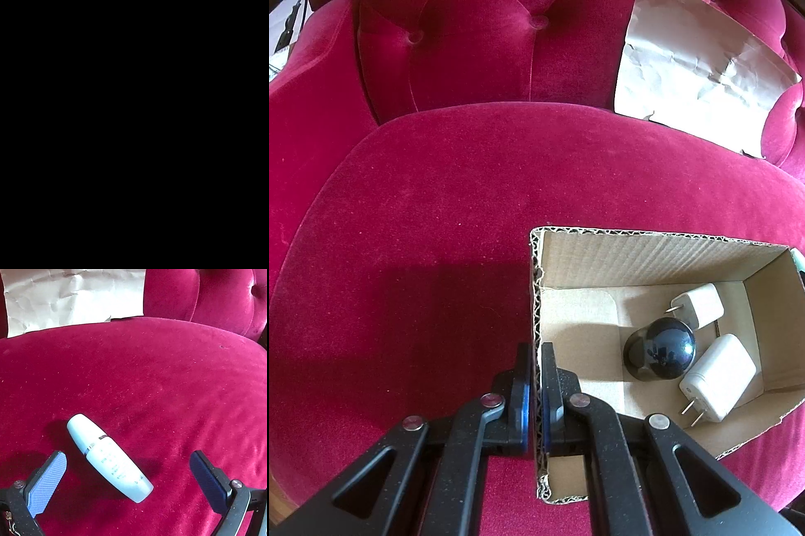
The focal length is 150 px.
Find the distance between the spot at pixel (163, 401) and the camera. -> About 16.8 cm from the camera.
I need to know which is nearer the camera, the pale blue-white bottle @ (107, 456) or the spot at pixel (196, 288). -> The pale blue-white bottle @ (107, 456) is in front.
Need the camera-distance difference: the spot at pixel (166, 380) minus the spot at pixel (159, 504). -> Around 6.9 cm, I think.
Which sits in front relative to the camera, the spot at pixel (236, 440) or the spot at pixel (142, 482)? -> The spot at pixel (142, 482), by the look of it.
